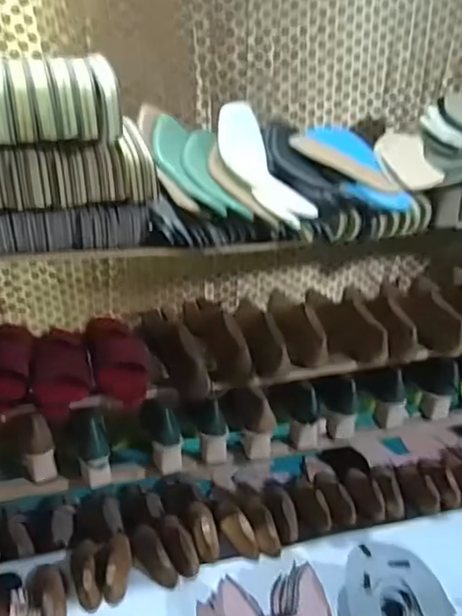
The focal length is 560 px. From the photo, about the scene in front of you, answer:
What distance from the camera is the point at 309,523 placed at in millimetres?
1077

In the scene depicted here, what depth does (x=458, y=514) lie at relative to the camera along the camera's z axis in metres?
1.12

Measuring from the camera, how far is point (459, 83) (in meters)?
1.27

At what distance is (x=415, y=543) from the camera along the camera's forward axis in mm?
1073

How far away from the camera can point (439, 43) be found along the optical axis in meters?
1.23

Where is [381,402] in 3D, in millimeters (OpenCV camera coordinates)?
(316, 209, 1199)

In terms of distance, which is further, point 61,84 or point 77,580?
point 77,580

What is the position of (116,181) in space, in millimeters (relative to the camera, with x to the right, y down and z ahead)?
(-154, -160, 753)

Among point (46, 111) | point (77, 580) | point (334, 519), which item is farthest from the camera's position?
point (334, 519)

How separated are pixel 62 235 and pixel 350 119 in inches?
28.07

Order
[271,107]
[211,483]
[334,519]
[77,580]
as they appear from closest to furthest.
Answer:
[77,580]
[334,519]
[271,107]
[211,483]

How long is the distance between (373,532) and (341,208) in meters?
0.63

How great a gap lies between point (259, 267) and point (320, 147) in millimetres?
423

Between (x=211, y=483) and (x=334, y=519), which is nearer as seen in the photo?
(x=334, y=519)

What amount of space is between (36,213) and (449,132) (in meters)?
0.72

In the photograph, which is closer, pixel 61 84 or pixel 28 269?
pixel 61 84

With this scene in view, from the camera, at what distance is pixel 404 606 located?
851mm

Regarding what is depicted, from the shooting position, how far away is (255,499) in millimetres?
1101

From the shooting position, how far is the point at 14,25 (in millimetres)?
968

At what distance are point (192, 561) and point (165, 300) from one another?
1.875 feet

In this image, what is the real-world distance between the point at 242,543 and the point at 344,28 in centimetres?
98.3

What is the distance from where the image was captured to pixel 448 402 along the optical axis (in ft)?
3.94

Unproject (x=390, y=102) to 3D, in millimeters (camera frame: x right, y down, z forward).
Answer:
(321, -409, 1242)
